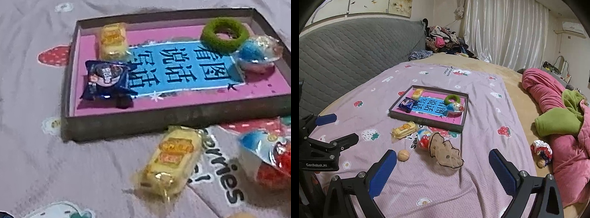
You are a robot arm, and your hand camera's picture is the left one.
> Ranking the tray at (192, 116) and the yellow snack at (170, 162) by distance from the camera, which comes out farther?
The tray.
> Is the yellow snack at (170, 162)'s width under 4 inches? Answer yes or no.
Yes.
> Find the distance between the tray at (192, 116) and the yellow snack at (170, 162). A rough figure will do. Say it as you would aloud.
Three inches.
